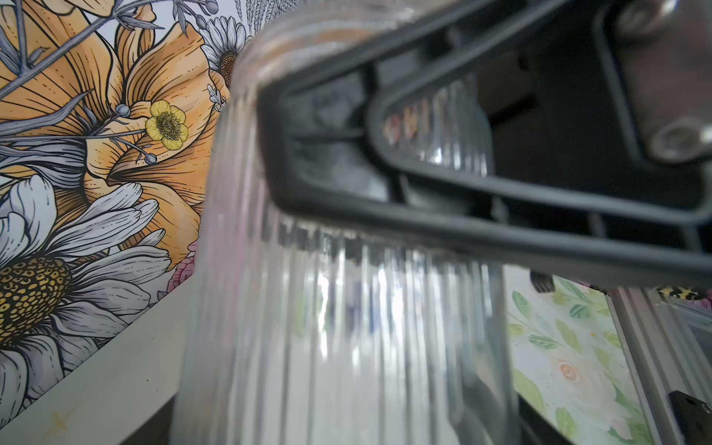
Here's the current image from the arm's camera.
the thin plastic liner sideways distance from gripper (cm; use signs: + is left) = -1.0
